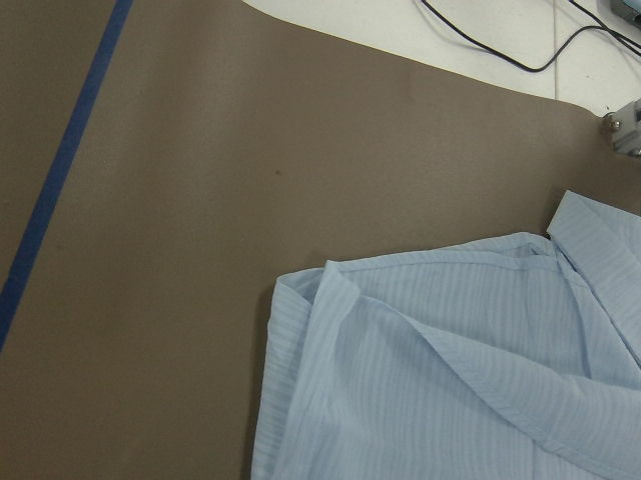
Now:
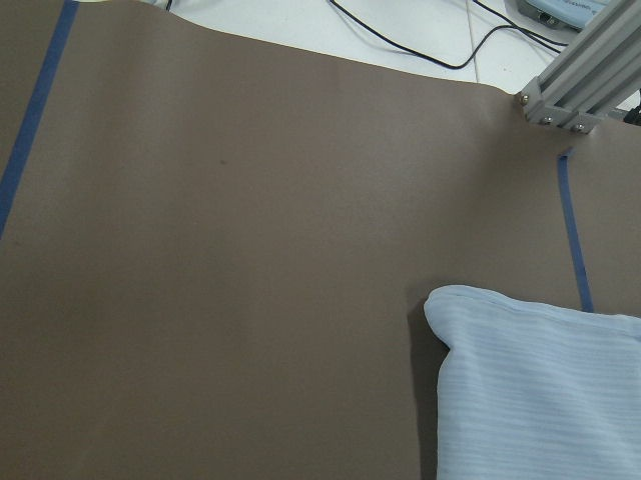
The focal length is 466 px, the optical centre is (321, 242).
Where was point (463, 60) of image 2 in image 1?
[542, 62]
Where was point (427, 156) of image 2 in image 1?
[498, 182]
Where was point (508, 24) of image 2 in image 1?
[597, 25]
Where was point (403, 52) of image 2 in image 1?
[477, 48]
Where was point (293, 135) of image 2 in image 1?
[356, 147]
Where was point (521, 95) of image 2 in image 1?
[611, 120]
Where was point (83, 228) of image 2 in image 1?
[127, 235]
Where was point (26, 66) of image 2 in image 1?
[81, 49]
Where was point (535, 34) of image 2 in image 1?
[626, 38]
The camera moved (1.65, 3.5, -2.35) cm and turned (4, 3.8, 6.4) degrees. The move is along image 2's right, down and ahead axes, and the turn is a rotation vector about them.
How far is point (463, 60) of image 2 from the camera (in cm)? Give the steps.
In image 1: (542, 62)
Lens distortion: small
Corrected for the turn = (542, 62) rotated by (-4, -3.8, -6.4) degrees = (482, 82)
Disparity in y = 82 − 60 = 22 px
Pixels from centre = 82 − 242 = -160 px
Depth = (focal length × move down − pixels from centre × move ahead) ÷ disparity = (466 × 3.5 − (-160) × (-2.35)) ÷ 22 = (1631 − 376) ÷ 22 = 1255 ÷ 22 = 57.0 cm
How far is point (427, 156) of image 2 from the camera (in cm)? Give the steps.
In image 1: (498, 182)
Lens distortion: small
Corrected for the turn = (498, 182) rotated by (-4, -3.8, -6.4) degrees = (457, 199)
Disparity in y = 199 − 156 = 43 px
Pixels from centre = 199 − 242 = -43 px
Depth = (focal length × move down − pixels from centre × move ahead) ÷ disparity = (466 × 3.5 − (-43) × (-2.35)) ÷ 43 = (1631 − 101.05) ÷ 43 = 1529.95 ÷ 43 = 35.6 cm
